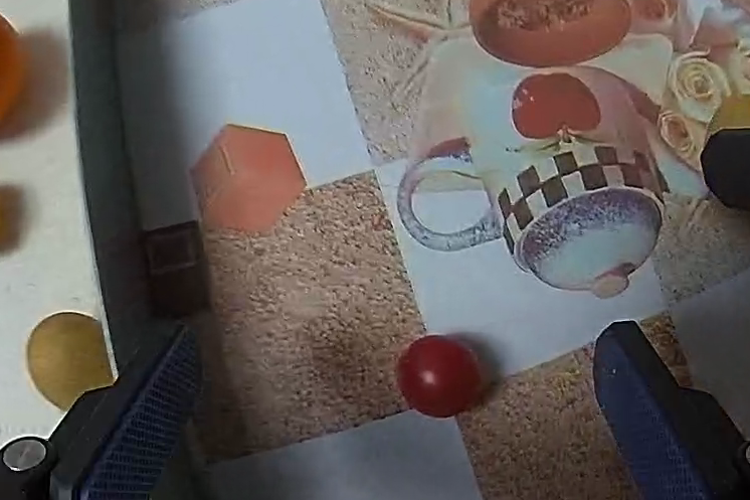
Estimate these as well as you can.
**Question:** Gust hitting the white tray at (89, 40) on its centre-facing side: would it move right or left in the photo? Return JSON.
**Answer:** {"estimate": "left"}

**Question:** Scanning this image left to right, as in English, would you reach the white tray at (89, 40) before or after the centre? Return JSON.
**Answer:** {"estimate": "before"}

